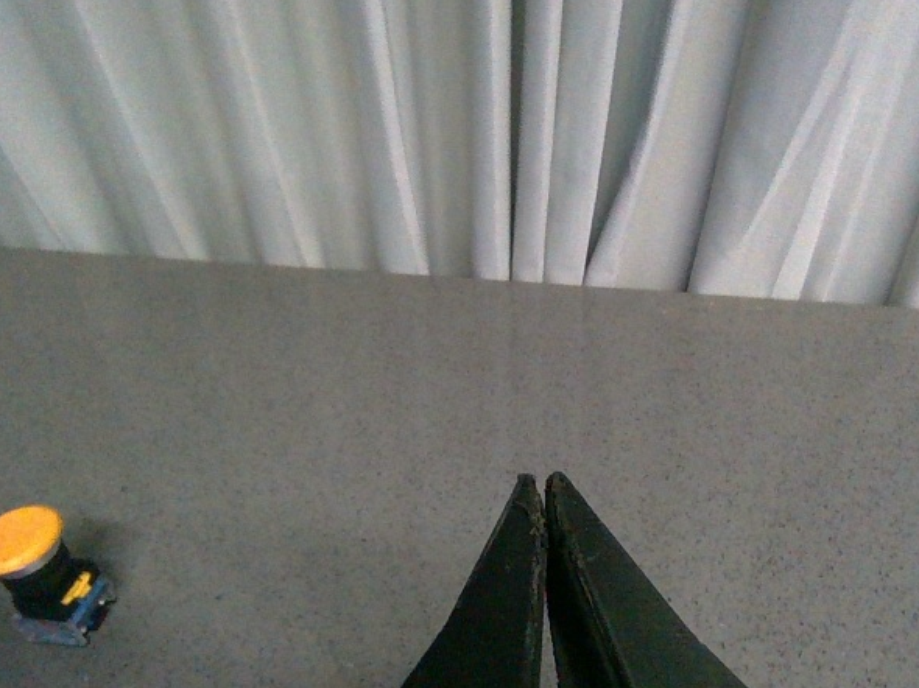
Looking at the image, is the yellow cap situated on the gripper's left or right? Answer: left
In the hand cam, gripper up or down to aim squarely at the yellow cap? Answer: down
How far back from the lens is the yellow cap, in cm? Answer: 28.8 cm
